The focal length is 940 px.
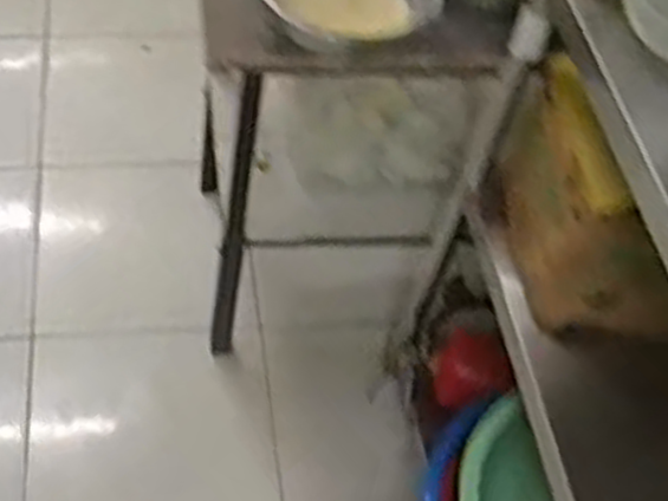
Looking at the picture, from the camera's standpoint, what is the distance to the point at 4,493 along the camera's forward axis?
1.416 metres

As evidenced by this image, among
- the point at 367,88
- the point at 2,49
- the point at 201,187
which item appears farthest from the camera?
the point at 2,49

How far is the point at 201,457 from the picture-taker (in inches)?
59.98

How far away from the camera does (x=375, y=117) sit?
1.446m

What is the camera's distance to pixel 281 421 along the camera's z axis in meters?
1.571

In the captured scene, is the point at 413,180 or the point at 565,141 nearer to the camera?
the point at 565,141

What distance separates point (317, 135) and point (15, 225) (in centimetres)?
63.7

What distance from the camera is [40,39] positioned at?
2.041 meters

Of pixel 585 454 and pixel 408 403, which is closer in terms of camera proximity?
pixel 585 454

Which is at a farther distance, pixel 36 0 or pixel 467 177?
pixel 36 0

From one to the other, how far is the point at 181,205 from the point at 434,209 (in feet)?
1.892

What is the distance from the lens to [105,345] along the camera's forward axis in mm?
1616

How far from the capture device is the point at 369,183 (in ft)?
4.804

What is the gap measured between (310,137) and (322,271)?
27.2cm

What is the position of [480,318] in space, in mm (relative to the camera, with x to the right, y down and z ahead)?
(227, 106, 1507)

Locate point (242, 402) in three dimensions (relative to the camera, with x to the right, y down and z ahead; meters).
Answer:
(-0.156, 0.258, 1.597)

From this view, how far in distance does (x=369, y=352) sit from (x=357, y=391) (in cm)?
6.9

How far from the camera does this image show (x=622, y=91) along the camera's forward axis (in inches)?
37.80

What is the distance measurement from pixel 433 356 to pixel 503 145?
42.7 centimetres

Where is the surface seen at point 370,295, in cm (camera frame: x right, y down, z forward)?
(6.0, 7.6, 160.2)

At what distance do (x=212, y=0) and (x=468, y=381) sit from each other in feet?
2.349

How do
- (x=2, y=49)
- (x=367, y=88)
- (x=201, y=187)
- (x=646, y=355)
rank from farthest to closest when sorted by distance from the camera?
1. (x=2, y=49)
2. (x=201, y=187)
3. (x=367, y=88)
4. (x=646, y=355)

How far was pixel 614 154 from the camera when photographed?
0.966 m
